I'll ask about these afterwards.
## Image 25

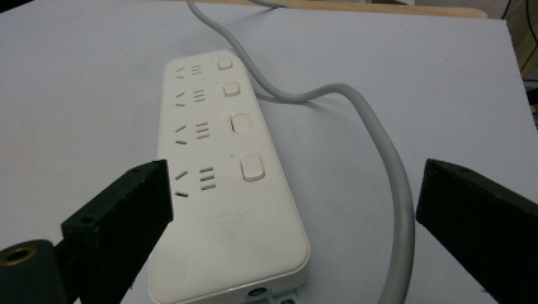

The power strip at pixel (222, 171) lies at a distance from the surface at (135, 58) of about 25.3 cm.
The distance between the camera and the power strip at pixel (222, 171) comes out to 15.3 cm.
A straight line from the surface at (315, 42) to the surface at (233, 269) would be 27.3 cm long.
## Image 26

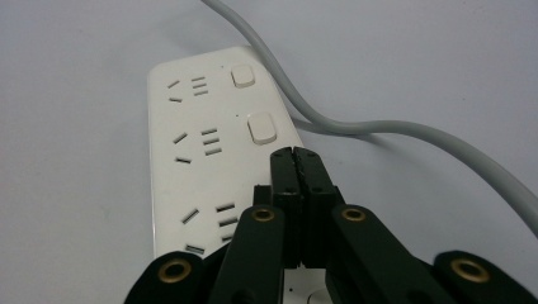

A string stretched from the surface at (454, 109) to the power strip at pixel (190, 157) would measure 16.1 cm.
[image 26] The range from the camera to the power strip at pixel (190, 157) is 12.6 cm.
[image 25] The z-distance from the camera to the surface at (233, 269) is 11.5 cm.
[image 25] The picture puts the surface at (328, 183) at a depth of 17.6 cm.
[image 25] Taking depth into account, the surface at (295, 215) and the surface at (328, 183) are 5.3 cm apart.
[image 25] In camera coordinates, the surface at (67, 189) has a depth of 19.3 cm.
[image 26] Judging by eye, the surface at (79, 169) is 16.0 cm from the camera.
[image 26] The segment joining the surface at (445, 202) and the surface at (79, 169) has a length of 20.0 cm.
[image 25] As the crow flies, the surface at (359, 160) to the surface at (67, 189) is 20.4 cm.
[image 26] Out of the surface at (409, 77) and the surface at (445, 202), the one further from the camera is the surface at (409, 77).
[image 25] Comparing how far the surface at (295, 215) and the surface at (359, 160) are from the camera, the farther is the surface at (359, 160).
